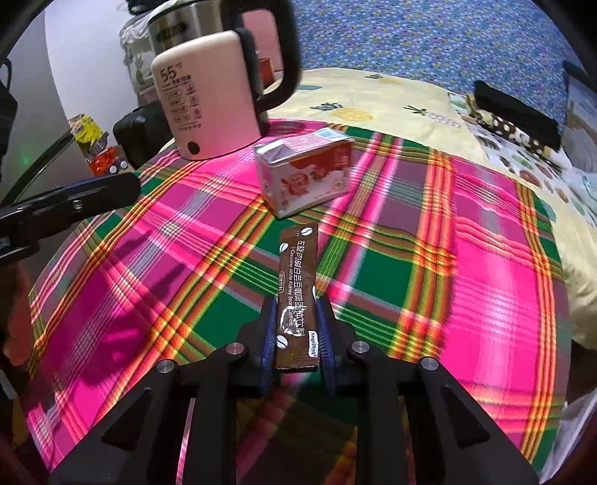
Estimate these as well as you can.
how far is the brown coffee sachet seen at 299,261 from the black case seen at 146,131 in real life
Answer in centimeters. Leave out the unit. 86.5
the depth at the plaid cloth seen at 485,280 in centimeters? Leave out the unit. 13.0
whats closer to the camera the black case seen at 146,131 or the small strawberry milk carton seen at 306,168 small strawberry milk carton
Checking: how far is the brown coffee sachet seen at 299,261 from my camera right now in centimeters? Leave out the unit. 13.6
